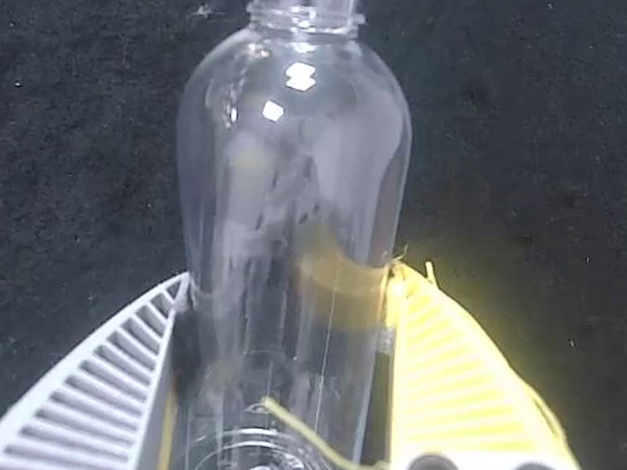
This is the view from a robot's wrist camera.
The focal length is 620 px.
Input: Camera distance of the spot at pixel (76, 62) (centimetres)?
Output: Depth: 22.3 cm.
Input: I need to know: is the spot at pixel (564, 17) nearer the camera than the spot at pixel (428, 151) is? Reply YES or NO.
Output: NO.
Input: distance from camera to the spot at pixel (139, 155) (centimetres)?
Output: 21.0 cm from the camera.
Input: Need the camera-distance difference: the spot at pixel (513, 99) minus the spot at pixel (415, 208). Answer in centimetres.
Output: I'd say 3.9 cm.
